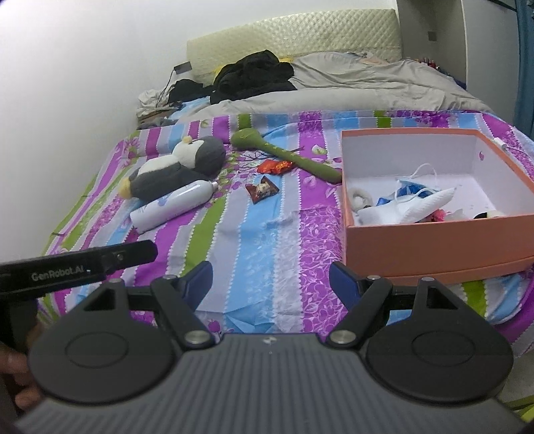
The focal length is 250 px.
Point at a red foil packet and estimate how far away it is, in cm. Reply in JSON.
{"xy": [266, 189], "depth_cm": 54.7}
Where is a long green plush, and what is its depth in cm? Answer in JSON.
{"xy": [247, 139], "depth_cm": 76.8}
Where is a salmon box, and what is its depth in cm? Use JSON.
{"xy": [460, 250], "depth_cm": 24.0}
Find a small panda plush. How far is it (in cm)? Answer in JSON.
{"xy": [193, 160], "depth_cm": 63.1}
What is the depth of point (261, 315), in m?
0.330
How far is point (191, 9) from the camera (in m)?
1.591
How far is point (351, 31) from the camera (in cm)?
156.6
